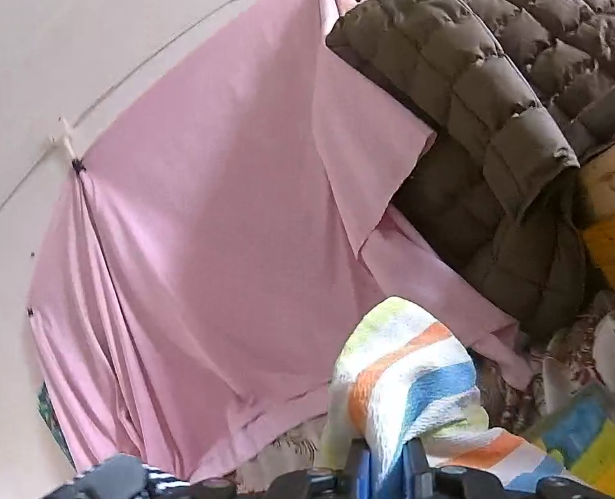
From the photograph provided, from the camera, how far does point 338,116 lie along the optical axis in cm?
80.9

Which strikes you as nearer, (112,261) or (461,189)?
(461,189)

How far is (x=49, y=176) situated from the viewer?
1313 mm

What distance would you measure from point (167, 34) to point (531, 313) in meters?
1.270

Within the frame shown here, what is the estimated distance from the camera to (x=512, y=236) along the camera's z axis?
59.8 centimetres

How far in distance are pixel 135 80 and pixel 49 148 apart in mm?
339

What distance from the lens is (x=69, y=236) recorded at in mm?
1259

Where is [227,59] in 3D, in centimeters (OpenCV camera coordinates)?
(-23.5, -53.5, 123.8)

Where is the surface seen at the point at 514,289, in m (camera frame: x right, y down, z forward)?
(0.287, 0.050, 0.611)

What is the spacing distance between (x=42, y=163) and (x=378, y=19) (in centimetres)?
113.3

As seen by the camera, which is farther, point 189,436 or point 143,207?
point 143,207

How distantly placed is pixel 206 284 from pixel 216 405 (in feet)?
0.918

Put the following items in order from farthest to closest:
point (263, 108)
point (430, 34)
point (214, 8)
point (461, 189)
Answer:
point (214, 8) > point (263, 108) > point (461, 189) > point (430, 34)

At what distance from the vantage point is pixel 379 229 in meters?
0.745

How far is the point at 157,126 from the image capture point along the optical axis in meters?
1.248

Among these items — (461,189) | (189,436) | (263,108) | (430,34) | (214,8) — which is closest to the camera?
(430,34)

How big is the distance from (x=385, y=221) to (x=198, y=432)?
0.640 metres

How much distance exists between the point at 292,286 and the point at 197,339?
247 mm

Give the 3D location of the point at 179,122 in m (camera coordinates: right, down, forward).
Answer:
(-0.355, -0.354, 1.233)

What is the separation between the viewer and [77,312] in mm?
1197

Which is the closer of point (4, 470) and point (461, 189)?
point (461, 189)

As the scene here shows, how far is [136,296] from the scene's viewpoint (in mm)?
1133

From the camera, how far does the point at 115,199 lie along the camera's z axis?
123.1 cm
